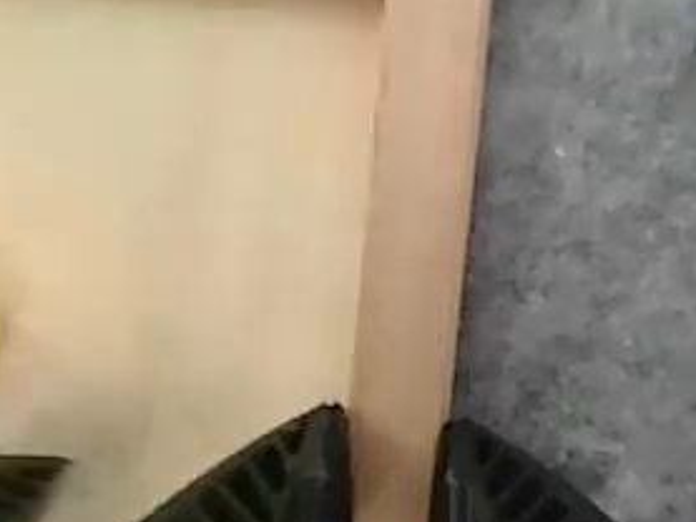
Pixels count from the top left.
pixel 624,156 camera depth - 11.6 centimeters
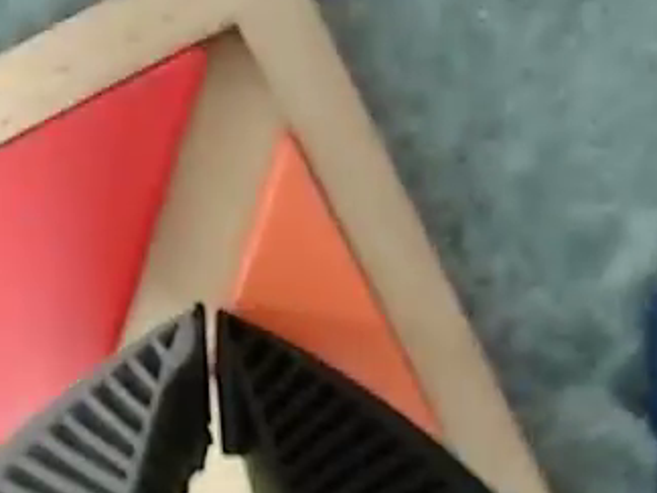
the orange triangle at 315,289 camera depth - 12.5 centimeters
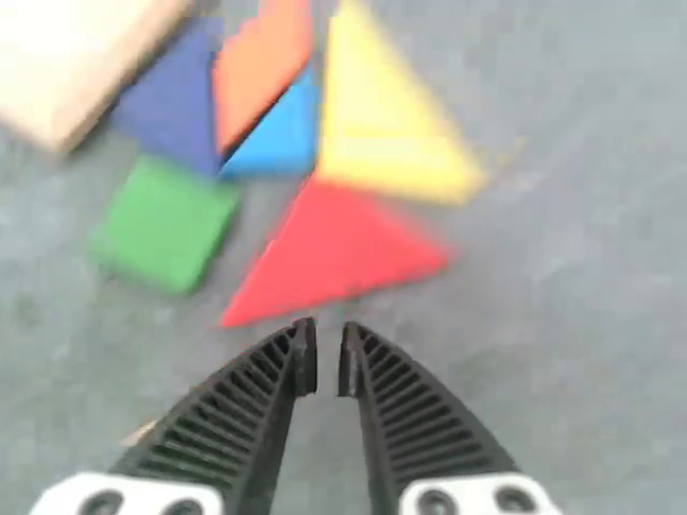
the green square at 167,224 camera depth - 15.9 centimeters
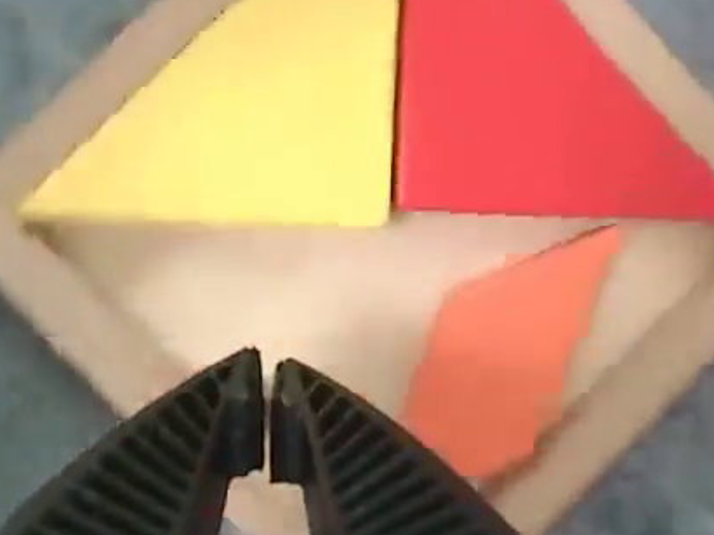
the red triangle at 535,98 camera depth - 14.8 centimeters
